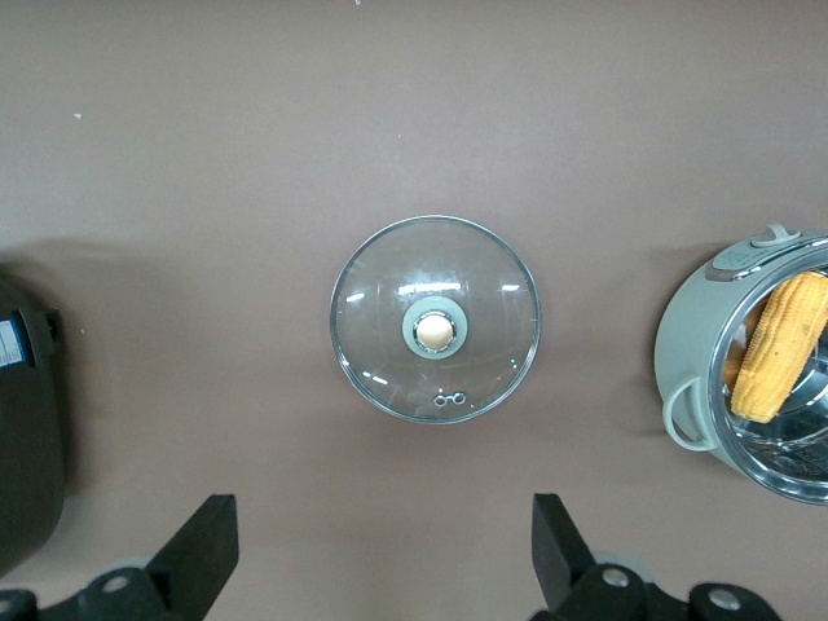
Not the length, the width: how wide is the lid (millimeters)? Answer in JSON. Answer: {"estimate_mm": 240}
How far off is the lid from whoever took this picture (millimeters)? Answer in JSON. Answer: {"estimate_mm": 562}
